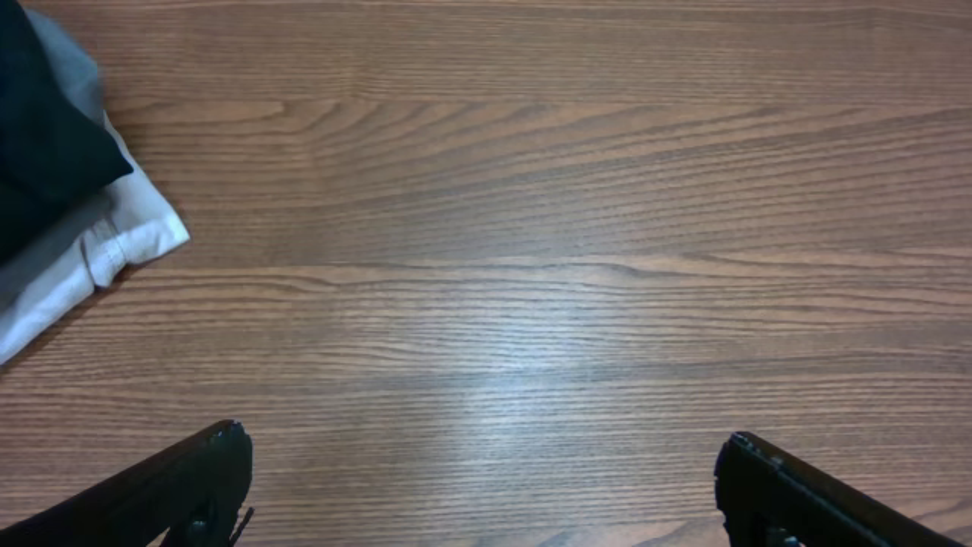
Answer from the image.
As shown by the wrist cam, the gripper reaches the black cloth @ (x=63, y=160) in aim by moving up.
Lining the jaws up with the grey cloth @ (x=72, y=66) requires a translation of 0.220m to the left and 0.057m up.
The along-axis distance from the fingertips to the grey cloth @ (x=72, y=66) works out to 0.210m.
